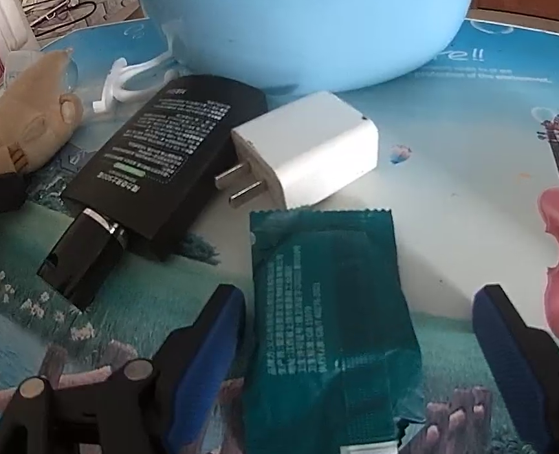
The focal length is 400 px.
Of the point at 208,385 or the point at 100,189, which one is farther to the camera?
the point at 100,189

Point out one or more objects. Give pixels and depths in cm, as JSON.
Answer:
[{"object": "dark-green foil sachet", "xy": [326, 331], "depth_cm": 11.0}, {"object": "round light-blue plastic basin", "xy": [300, 1], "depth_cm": 13.1}, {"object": "picture-printed tabletop", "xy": [494, 137], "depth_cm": 16.1}, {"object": "white plug-in charger", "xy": [310, 153], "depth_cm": 13.3}]

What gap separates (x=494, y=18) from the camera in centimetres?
124.1

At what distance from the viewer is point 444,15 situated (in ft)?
0.512

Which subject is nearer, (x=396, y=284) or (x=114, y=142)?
(x=396, y=284)

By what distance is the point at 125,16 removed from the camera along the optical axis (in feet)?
2.801

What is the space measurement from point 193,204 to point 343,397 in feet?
0.277

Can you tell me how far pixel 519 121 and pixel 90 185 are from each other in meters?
0.198

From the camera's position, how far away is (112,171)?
0.147 metres

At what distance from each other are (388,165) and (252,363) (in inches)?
3.85

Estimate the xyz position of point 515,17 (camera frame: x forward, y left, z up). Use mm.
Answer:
(1236, -931, 849)

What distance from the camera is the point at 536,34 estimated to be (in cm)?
21.9

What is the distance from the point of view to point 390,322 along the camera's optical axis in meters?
0.109

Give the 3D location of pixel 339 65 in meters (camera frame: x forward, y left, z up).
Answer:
(0.164, -0.025, 0.071)

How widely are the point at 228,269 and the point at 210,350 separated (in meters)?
0.050

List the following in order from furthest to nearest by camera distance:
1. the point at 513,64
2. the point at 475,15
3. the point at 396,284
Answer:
1. the point at 475,15
2. the point at 513,64
3. the point at 396,284

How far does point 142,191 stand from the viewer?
138mm

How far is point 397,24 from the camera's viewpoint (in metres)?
0.147
